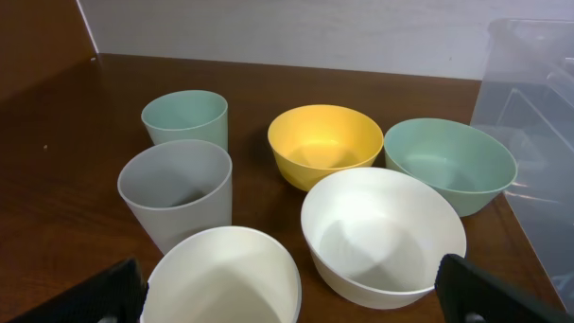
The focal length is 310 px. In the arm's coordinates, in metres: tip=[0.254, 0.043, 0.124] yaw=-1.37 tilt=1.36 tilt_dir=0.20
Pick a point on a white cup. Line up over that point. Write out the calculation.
White cup: pixel (174, 183)
Spot straight below the gripper: below the image
Error right in the image ≈ -0.101 m
Error up in the image ≈ 0.139 m
Image right, in the arm's axes = (cos(yaw), sin(yaw)) = (cos(-1.37), sin(-1.37)) = (0.199, -0.980)
Image up, in the arm's axes = (-sin(yaw), cos(yaw)) = (0.980, 0.199)
Move = error right × image right + error up × image up = -0.101 × (0.199, -0.980) + 0.139 × (0.980, 0.199) = (0.116, 0.127) m
Goal = tip + move = (0.254, 0.043) + (0.116, 0.127) = (0.370, 0.170) m
Distance to move = √(0.116² + 0.127²) = 0.172 m
Lined up to begin with (within 0.02 m)? 0.172 ≥ 0.02, so no
